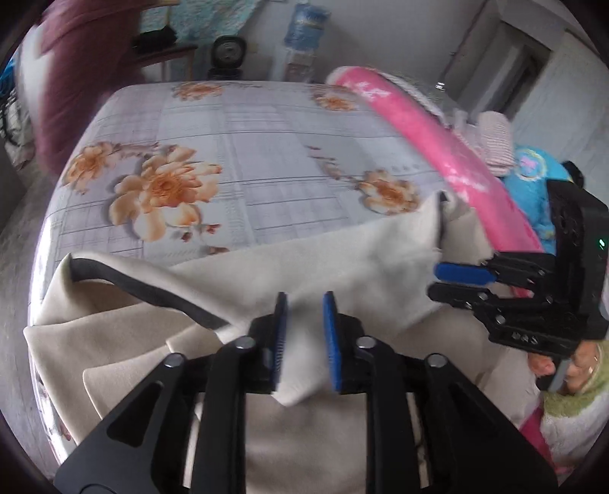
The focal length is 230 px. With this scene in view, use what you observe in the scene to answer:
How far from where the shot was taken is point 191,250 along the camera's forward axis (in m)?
0.18

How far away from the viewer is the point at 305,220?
9.04 inches

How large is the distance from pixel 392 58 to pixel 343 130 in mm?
2126

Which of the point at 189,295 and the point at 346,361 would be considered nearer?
the point at 346,361

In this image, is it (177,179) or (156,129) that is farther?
(156,129)

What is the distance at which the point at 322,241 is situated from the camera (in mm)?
186

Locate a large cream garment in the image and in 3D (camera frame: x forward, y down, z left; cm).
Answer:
[342,262], at (17.0, 1.4, -2.7)

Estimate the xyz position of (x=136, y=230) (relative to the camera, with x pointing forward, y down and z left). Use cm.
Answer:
(16.8, -1.1, 15.1)

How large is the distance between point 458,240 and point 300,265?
0.22 metres

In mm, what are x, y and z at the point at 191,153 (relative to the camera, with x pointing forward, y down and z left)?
(239, -105, 135)

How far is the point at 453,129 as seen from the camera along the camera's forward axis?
53.2 cm

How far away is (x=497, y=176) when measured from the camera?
0.53 metres

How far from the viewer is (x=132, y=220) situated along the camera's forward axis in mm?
171

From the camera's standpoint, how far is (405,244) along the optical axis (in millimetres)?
202

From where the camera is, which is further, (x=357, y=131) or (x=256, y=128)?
(x=357, y=131)

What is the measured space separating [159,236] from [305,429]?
18.6 centimetres

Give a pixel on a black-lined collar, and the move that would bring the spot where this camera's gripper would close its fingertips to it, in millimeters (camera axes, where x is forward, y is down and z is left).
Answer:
(152, 292), offset (-18, -5, 89)

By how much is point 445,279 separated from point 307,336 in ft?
0.46

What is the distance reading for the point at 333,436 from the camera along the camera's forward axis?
0.11m

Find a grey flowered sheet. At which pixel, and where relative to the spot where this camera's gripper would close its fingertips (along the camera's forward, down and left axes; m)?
(247, 151), offset (0.136, -0.146, 0.071)
